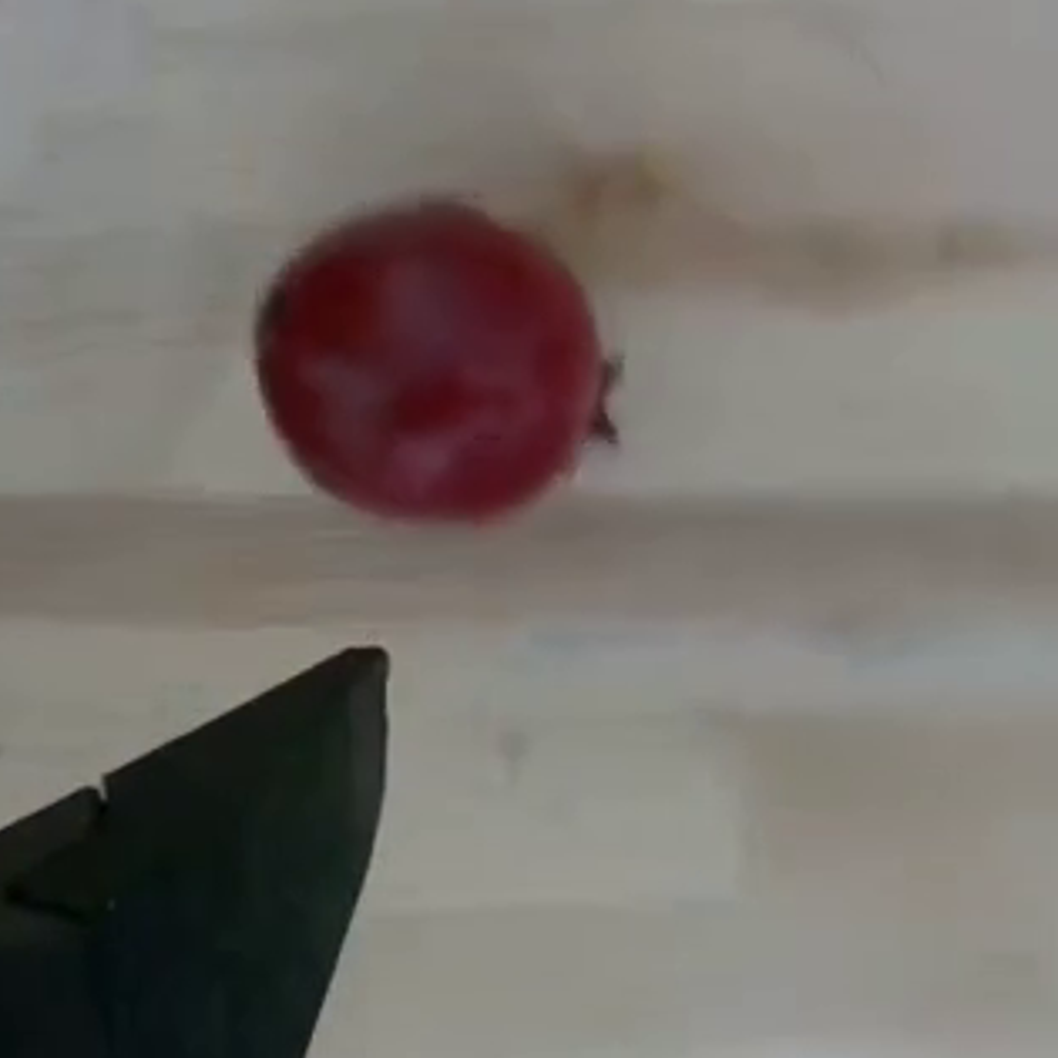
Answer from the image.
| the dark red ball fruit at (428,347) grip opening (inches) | 1.9 |
